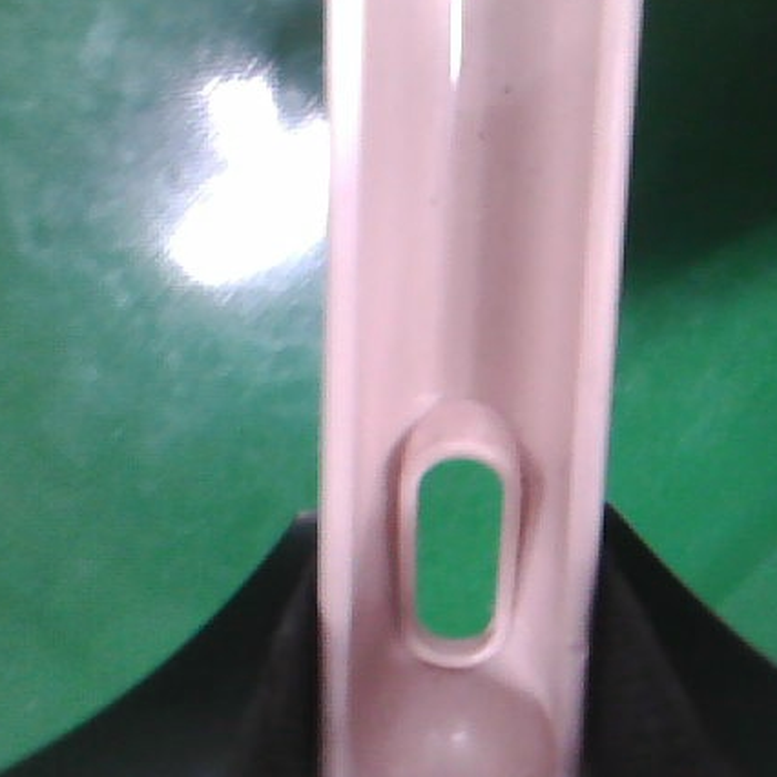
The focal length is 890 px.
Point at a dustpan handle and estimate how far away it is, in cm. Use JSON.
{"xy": [476, 274], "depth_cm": 11.4}
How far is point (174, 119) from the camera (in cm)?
17.0
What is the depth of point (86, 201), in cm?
18.0
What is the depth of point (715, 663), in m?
0.079
